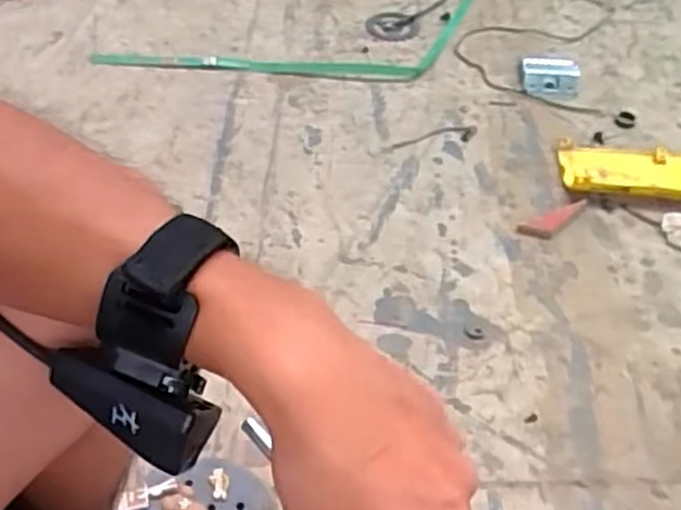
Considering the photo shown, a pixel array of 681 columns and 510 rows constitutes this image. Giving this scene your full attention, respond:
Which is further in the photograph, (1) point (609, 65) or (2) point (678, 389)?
(1) point (609, 65)

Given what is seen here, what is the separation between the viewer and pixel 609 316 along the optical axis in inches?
35.07

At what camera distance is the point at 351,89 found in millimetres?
1123

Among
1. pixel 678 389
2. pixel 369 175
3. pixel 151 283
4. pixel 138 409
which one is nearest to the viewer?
pixel 151 283

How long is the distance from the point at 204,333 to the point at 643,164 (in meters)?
0.915

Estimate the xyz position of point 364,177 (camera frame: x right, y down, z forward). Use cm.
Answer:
(3.1, -10.7, 102.4)

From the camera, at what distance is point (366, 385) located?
0.911ft

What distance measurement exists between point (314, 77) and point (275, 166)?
190 mm

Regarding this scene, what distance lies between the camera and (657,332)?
2.878ft

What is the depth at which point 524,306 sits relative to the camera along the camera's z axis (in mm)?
890

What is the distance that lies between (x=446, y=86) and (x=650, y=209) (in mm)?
340

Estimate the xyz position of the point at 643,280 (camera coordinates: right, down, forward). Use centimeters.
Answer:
(35.8, 3.0, 92.5)

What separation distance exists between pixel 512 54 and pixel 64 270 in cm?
105.1

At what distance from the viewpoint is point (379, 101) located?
1.109 metres

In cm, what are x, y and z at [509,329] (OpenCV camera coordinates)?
(19.1, 8.5, 86.8)

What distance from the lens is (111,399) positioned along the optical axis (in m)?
0.296

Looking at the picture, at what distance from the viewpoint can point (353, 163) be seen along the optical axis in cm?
104.5

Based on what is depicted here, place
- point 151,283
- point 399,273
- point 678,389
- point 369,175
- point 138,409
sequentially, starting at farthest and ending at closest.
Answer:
point 369,175
point 399,273
point 678,389
point 138,409
point 151,283

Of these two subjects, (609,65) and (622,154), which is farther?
(609,65)

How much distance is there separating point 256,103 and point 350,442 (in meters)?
0.883

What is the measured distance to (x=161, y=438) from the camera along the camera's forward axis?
29.4 centimetres

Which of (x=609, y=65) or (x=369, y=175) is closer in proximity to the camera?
(x=369, y=175)

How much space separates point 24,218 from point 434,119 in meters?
0.882
